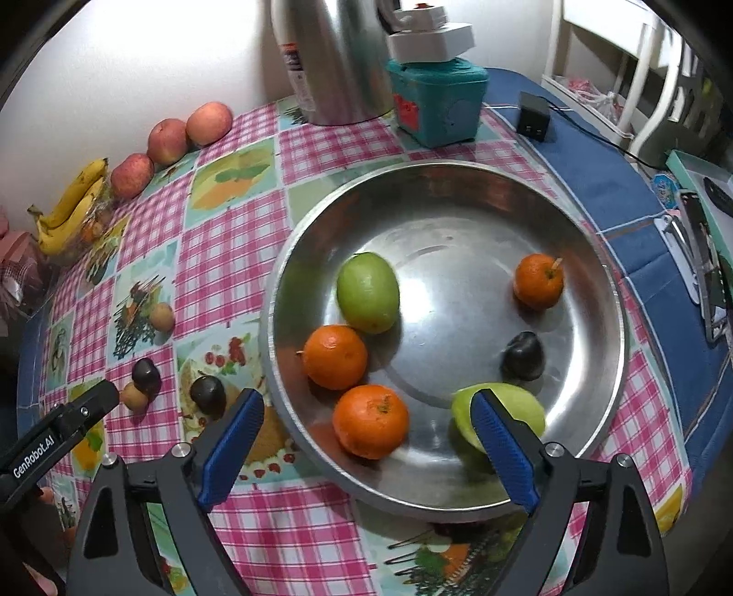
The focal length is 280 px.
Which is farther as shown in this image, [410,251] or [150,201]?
[150,201]

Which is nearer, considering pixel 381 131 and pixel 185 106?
pixel 381 131

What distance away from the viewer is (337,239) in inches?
7.42

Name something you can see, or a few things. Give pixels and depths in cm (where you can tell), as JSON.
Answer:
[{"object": "blue cloth", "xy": [604, 183]}, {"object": "white plug adapter", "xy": [430, 41]}, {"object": "small black power adapter", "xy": [532, 117], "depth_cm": 20.7}, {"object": "bowl", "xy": [609, 284]}]

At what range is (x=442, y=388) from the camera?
157 millimetres

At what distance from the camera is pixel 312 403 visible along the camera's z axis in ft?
0.481

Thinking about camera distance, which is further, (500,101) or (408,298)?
(500,101)

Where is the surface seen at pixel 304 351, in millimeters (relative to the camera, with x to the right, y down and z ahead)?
(-33, 19, 149)

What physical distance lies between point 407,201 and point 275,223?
0.111m

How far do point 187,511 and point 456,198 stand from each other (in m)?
0.229

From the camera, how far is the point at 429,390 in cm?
15.8

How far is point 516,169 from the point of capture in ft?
0.705

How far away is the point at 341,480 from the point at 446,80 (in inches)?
11.16

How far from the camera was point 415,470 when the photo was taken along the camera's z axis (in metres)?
0.134

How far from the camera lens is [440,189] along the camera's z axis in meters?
0.191

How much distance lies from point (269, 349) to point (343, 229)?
0.097 meters

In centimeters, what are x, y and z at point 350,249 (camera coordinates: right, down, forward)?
(-1.1, -4.7, 19.5)

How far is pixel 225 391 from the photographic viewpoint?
16.9 centimetres
